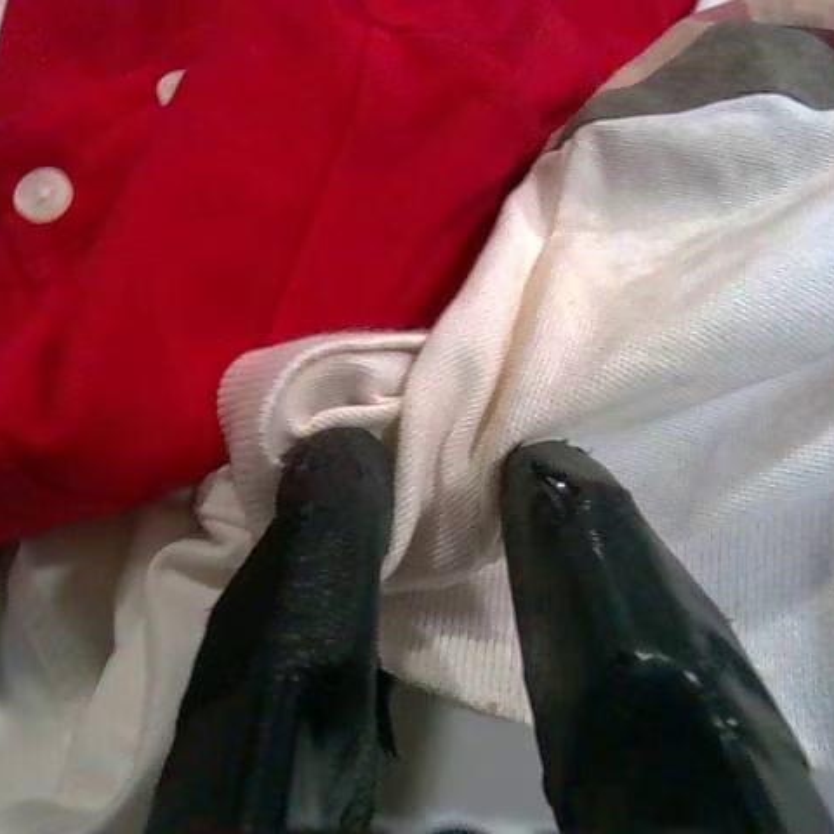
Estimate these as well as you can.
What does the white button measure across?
about 12 millimeters
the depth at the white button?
about 133 millimeters
